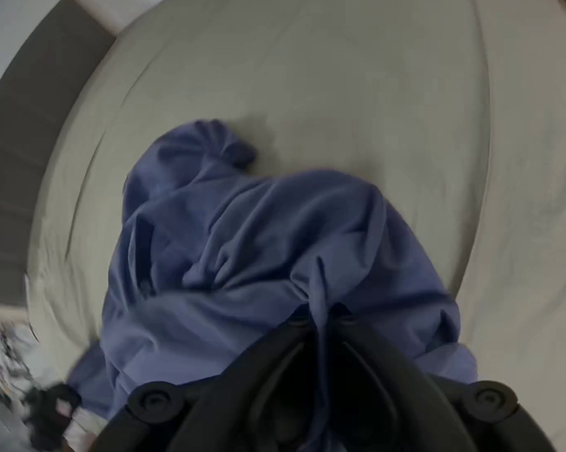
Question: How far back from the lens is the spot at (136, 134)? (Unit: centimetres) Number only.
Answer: 25.3

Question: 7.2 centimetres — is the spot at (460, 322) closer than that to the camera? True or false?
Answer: false

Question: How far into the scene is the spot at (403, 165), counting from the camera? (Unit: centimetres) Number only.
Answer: 13.7

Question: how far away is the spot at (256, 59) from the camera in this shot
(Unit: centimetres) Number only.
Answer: 20.1

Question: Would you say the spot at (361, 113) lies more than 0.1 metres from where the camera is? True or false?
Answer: true

